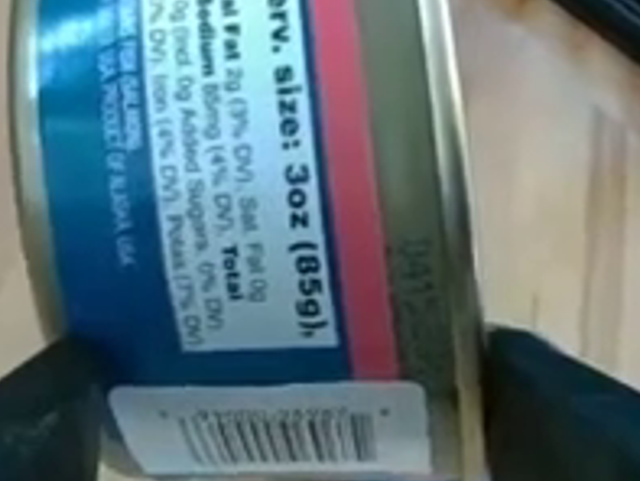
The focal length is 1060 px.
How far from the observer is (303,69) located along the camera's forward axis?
0.331ft

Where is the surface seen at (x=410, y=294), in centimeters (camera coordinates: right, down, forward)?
(0.8, 0.5, 10.4)

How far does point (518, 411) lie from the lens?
9.6cm

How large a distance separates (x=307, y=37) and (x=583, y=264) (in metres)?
0.433

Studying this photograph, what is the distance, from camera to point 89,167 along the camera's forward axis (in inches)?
4.14

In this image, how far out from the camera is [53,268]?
108mm

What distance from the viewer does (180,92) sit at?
4.03 inches

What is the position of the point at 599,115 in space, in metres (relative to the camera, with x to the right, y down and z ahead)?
(0.150, -0.069, 0.596)

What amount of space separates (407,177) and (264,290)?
1.8 centimetres

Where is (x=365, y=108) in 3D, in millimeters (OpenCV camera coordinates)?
(4, -13, 100)

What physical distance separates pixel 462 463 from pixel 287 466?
19mm

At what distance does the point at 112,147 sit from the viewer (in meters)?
0.104

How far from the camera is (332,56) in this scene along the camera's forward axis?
10.1cm

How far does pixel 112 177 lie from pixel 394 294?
1.19 inches

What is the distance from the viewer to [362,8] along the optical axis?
0.331ft

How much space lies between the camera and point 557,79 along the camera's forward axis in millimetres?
589
